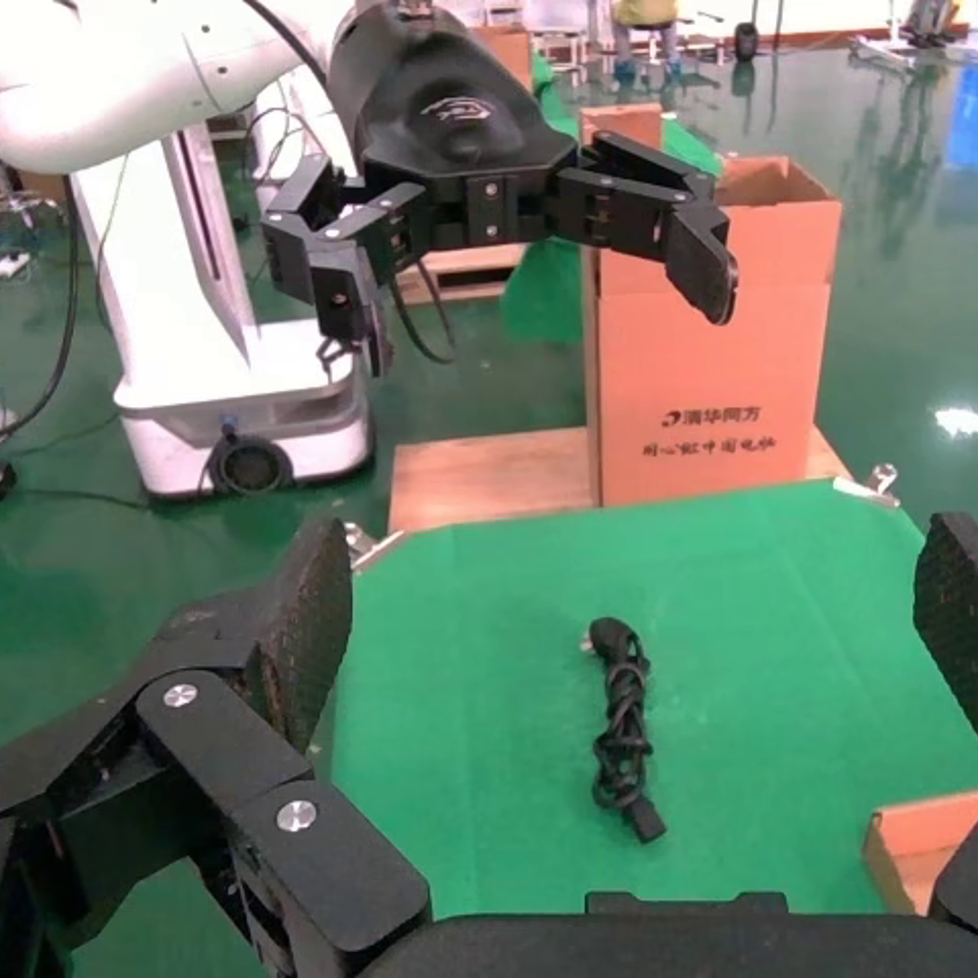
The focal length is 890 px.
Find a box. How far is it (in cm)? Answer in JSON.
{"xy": [699, 386], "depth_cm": 155.1}
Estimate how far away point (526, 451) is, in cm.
229.0
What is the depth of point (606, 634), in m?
0.776
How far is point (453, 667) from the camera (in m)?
0.781
